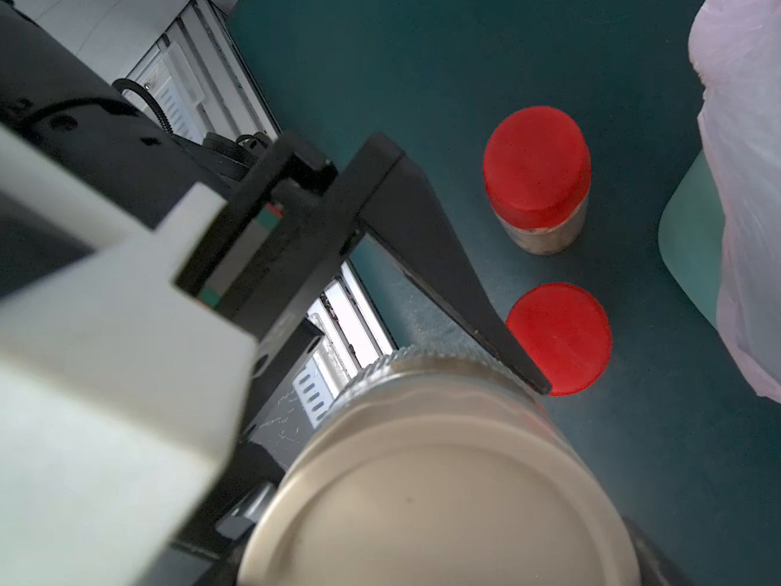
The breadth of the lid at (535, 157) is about 7 centimeters.
